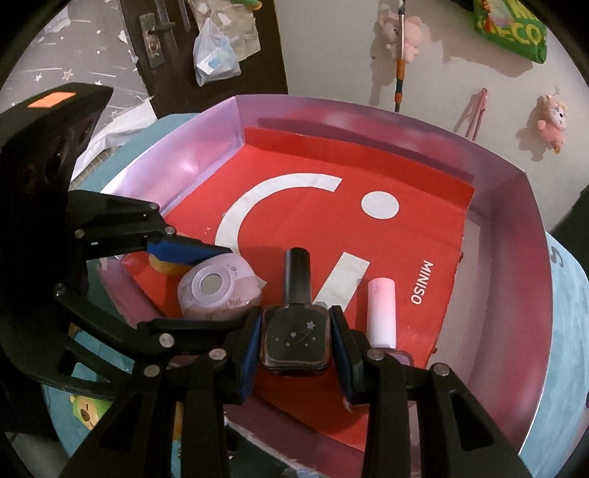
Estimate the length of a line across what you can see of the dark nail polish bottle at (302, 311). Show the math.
Actual size ≈ 3.1 cm
Edge pixels: (266, 311), (328, 311)
Apparent size = 328 − 266 = 62 px
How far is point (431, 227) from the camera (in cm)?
15.6
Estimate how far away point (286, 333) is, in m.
0.104
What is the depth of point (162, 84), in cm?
54.7
